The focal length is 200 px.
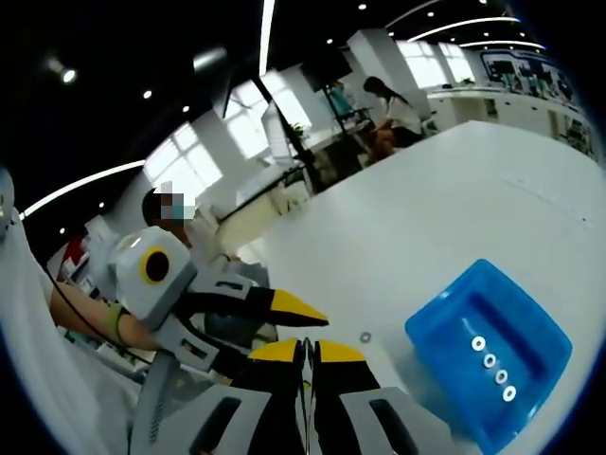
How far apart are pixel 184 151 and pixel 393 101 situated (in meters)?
4.057

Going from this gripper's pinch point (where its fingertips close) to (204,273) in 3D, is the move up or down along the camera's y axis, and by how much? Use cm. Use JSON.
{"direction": "up", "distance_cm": 3.2}

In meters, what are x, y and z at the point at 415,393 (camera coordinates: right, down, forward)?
(0.111, 0.153, 0.137)

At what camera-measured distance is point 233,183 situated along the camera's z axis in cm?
399.0

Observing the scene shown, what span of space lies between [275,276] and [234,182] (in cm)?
410.4

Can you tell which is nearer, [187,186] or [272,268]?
[272,268]

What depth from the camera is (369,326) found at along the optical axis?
0.231 m

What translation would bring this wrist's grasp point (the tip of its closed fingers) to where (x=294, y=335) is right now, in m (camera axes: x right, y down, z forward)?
(-0.021, 0.075, 0.149)

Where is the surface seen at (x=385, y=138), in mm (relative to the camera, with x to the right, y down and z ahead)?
(792, -1028, 1671)

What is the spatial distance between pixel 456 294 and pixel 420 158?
1.744ft

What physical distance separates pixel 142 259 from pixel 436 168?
0.621m

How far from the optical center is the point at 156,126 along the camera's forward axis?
2.641 meters

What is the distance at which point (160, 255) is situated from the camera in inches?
4.87

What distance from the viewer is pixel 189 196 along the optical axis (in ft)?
12.783

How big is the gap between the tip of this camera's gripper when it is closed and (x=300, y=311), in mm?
25

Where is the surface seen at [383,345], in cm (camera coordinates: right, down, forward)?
(9.1, 12.1, 20.1)

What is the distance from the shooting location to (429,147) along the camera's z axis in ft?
1.850

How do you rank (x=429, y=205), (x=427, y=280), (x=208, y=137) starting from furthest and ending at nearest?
1. (x=208, y=137)
2. (x=429, y=205)
3. (x=427, y=280)

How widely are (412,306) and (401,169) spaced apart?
0.460m

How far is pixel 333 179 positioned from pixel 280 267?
7.909 ft

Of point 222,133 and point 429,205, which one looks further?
point 222,133

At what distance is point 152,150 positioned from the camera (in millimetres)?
3167

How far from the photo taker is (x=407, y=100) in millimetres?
1485

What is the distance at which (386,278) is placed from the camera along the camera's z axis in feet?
0.906

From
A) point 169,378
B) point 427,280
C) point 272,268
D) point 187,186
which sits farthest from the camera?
point 187,186

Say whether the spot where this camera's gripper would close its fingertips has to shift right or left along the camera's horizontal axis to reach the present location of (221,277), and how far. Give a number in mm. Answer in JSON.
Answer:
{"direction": "left", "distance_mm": 82}

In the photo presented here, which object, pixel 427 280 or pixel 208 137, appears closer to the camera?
pixel 427 280
